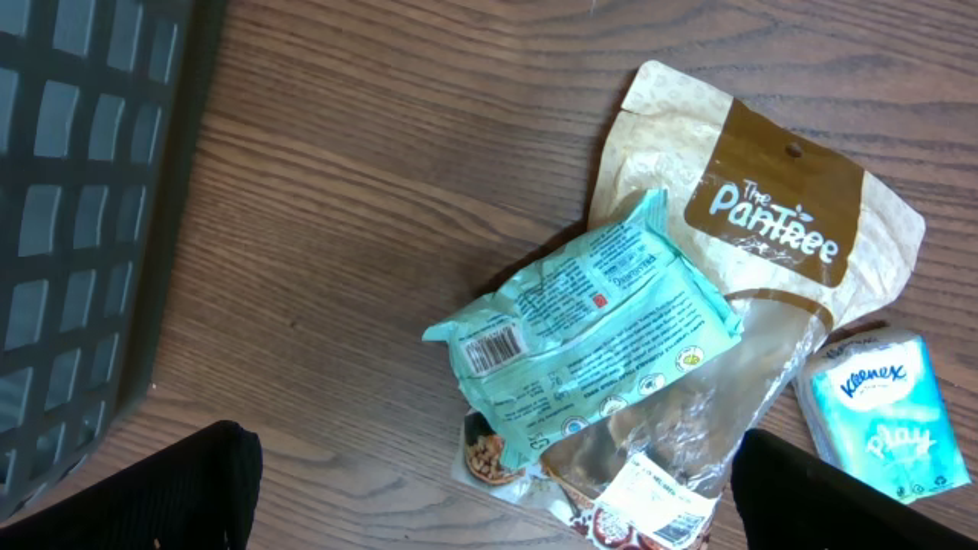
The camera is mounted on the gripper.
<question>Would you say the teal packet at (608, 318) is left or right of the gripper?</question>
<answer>Right</answer>
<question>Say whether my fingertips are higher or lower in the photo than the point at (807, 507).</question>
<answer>Higher</answer>
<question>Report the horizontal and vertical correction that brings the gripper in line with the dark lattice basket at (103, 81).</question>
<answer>Left by 0.145 metres and up by 0.057 metres</answer>
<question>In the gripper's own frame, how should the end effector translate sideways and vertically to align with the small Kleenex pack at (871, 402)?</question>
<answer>Right by 0.172 metres and down by 0.076 metres</answer>
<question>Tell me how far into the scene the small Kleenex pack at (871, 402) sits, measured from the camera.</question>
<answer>0.221 metres</answer>
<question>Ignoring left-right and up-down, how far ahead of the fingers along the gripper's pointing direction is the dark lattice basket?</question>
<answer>0.127 metres</answer>
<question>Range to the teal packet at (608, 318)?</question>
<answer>0.214 metres</answer>
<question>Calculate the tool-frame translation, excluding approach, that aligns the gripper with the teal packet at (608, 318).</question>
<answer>Right by 0.051 metres and down by 0.038 metres</answer>
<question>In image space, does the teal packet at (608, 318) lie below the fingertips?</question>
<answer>No</answer>
